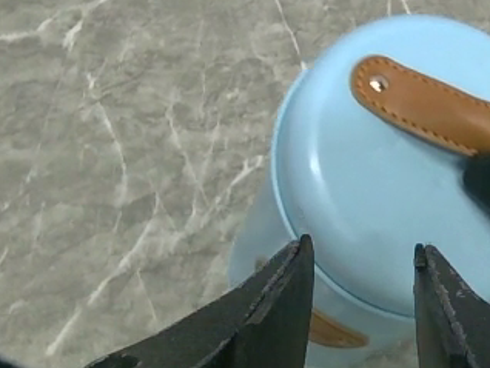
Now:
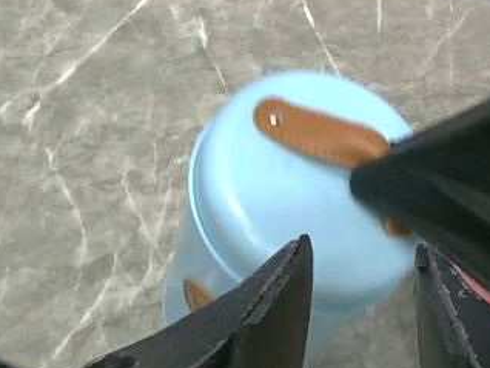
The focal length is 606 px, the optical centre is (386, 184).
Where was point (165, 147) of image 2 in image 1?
[215, 79]
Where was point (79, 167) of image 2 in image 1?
[122, 96]
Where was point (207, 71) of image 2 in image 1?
out of view
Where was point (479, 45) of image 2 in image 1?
out of view
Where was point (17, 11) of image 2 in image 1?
out of view
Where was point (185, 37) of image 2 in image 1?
out of view
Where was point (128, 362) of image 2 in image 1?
on the gripper
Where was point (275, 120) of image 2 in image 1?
moved
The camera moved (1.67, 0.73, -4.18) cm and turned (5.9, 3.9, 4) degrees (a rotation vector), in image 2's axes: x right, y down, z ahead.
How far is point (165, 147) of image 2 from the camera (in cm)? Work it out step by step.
Match in image 1: (215, 79)
Lens distortion: small
Corrected for the turn = (215, 79) rotated by (-5.9, -3.9, -4) degrees = (167, 154)
Parallax in y = 154 - 147 = 7 px, too small to triangulate
Depth by eye: about 41.6 cm
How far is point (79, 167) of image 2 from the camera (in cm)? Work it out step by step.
Match in image 1: (122, 96)
Lens distortion: small
Corrected for the turn = (122, 96) rotated by (-5.9, -3.9, -4) degrees = (70, 178)
Parallax in y = 178 - 167 = 11 px
Pixels from centre = 178 - 184 = -6 px
Depth = (focal length * move down - pixels from centre * move ahead) / parallax = (606 * 0.73 - (-6) * (-4.18)) / 11 = (442.38 - 25.08) / 11 = 417.3 / 11 = 37.9 cm
